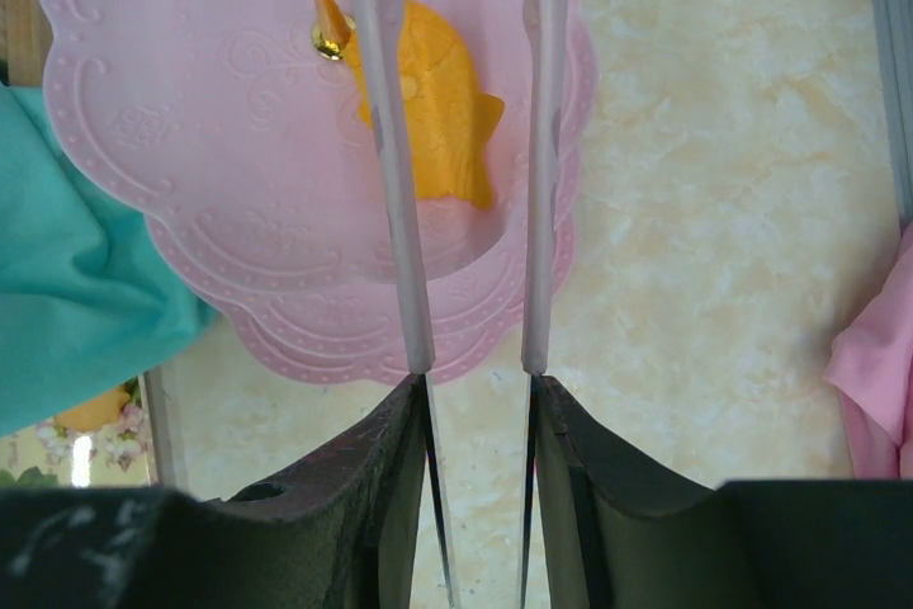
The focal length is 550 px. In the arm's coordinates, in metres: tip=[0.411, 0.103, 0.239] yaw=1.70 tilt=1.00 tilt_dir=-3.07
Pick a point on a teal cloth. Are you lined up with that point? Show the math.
Teal cloth: pixel (81, 311)
Spot straight below the gripper: (461, 380)
Offset right in the image ≈ -0.209 m
Offset up in the image ≈ 0.036 m
Image right, in the arm's axes = (cos(yaw), sin(yaw)) = (cos(1.70), sin(1.70)) = (-0.129, 0.992)
Image up, in the arm's axes = (-sin(yaw), cos(yaw)) = (-0.992, -0.129)
Move = offset right × image right + offset up × image up = -0.209 × (-0.129, 0.992) + 0.036 × (-0.992, -0.129) = (-0.009, -0.212) m
Target = tip + move = (0.411, 0.103) + (-0.009, -0.212) = (0.402, -0.109) m
Distance to move = √((-0.009)² + (-0.212)²) = 0.212 m
Lined up (within 0.02 m)? 0.212 ≥ 0.02, so no
